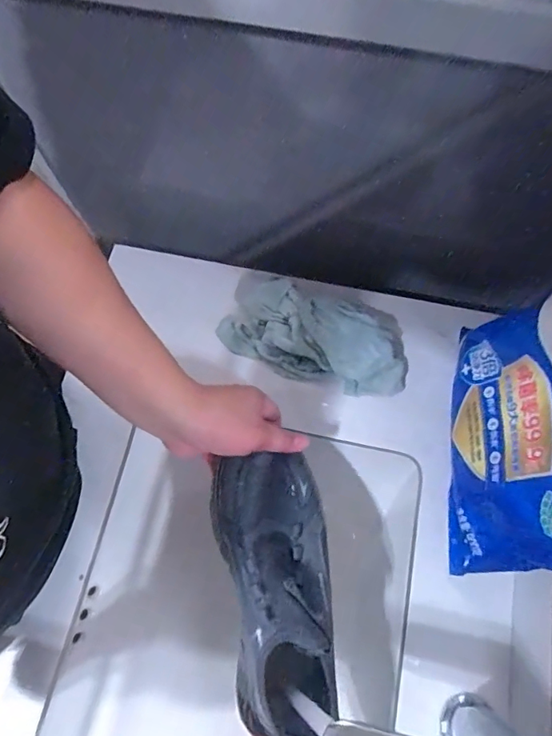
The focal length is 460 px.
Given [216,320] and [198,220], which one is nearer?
[216,320]

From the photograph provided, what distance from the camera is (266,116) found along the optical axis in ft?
1.383

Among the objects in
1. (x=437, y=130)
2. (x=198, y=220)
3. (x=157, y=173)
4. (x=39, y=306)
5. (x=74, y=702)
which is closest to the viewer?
(x=39, y=306)

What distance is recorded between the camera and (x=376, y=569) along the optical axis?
52.3cm

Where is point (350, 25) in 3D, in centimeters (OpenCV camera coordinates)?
(4.6, -21.2, 28.4)

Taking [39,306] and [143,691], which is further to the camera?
[143,691]

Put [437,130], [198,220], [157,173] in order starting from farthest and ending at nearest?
1. [198,220]
2. [157,173]
3. [437,130]

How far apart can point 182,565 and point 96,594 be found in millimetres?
96

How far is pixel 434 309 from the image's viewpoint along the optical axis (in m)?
0.499

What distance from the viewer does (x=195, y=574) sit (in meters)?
0.529

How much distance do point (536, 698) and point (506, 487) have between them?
6.89 inches

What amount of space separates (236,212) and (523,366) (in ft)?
1.297

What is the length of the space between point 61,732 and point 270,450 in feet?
1.083

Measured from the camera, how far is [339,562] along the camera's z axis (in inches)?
21.20

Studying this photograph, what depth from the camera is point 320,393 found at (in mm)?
481

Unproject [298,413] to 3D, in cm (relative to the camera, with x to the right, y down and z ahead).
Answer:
(2.3, 4.8, 48.7)

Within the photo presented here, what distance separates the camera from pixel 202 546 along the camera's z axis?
0.532 m

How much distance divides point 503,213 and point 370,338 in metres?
0.178

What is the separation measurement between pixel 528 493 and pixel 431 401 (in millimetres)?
152

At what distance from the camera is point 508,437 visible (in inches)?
15.24

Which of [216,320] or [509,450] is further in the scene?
[216,320]

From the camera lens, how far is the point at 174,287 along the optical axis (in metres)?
0.538

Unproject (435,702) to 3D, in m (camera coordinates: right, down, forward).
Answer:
(0.136, 0.285, 0.392)
